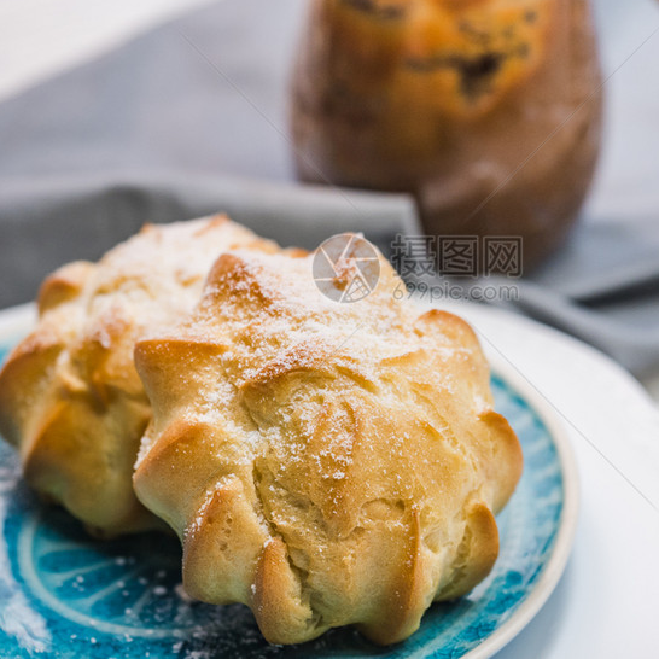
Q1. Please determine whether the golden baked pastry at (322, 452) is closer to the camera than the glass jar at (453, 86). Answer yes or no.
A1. yes

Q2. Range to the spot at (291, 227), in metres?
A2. 0.464 metres

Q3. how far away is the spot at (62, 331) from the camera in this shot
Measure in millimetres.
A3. 372 millimetres

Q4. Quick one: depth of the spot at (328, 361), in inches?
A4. 13.4 inches

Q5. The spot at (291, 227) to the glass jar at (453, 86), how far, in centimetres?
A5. 5.9 centimetres

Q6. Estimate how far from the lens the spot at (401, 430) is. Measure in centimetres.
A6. 33.8 centimetres

